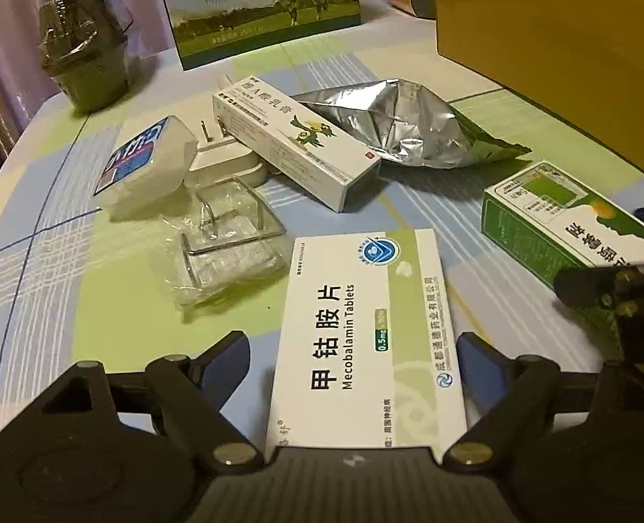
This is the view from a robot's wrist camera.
Check whether the distance from the camera to the long ointment carton at (297,145) is below 0.1 metres. (yes/no)

No

Need depth of the soft wrapped tissue pack at (145,167) from the camera. Answer in m. Use a full sentence.

In this image, the depth of the soft wrapped tissue pack at (145,167) is roughly 0.248 metres.

How do the point at (552,304) and the checked tablecloth at (64,275) compare, which is closer to the camera? Use a full sentence.

In the comparison between the point at (552,304) and the checked tablecloth at (64,275), the closer to the camera is the point at (552,304).

Please tell me the depth of the white hard-shelled plug adapter at (232,161) as seen from the camera. Answer in m. Use a full sentence.

The white hard-shelled plug adapter at (232,161) appears at a camera distance of 0.275 metres.

